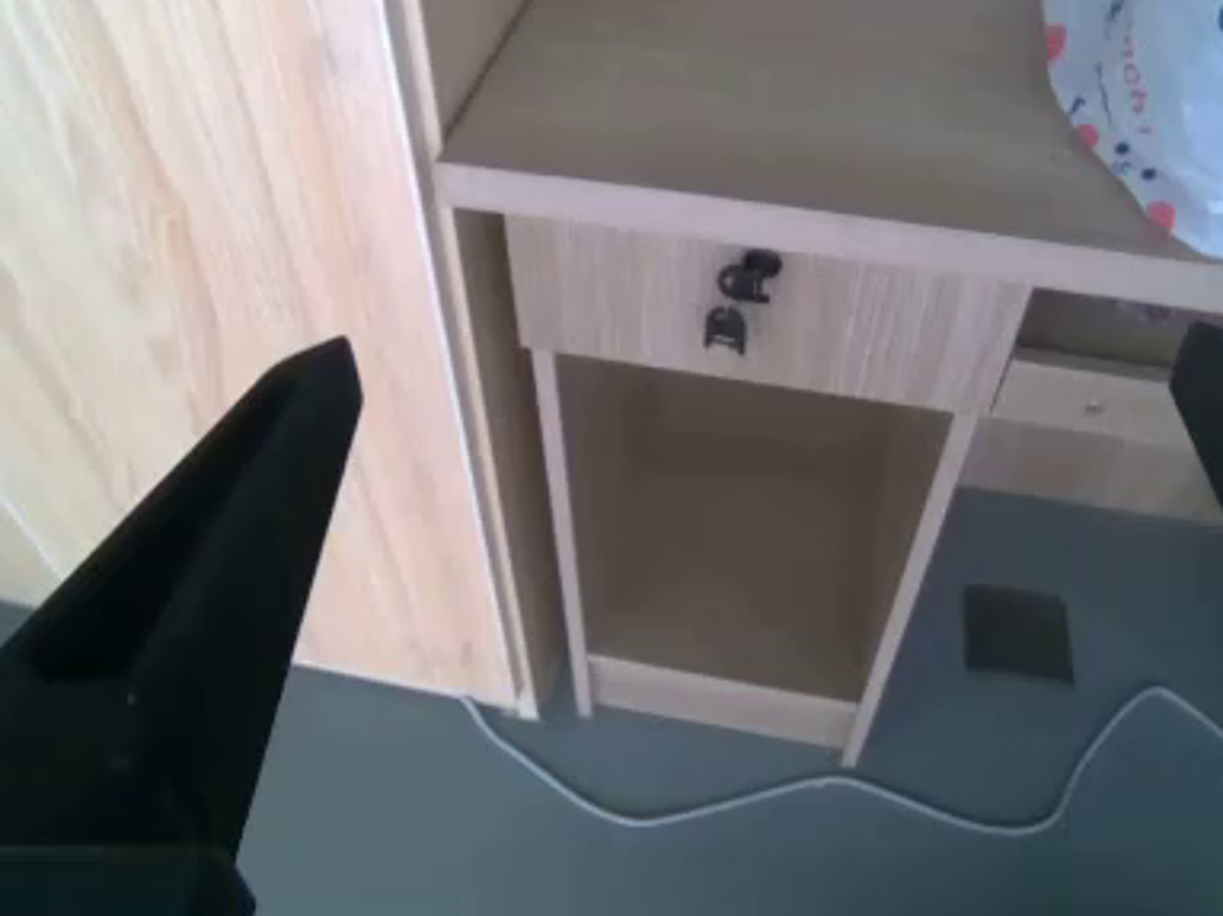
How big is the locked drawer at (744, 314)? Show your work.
Real span: about 27.2 cm
Opposite edges: (516, 283), (1007, 350)
Span in the image = sqrt((1007 - 516)^2 + (350 - 283)^2) = 496 px
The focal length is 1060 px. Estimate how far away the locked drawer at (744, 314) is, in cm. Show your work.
Distance from the camera = focal length * real span / span in the image = 1060 * 27.2 / 496 = 58.1 cm
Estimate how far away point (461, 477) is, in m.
0.717
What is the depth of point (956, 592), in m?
1.122
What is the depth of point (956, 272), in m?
0.516
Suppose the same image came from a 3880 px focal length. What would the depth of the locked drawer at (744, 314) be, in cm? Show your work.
Distance from the camera = focal length * real span / span in the image = 3880 * 27.2 / 496 = 212.8 cm
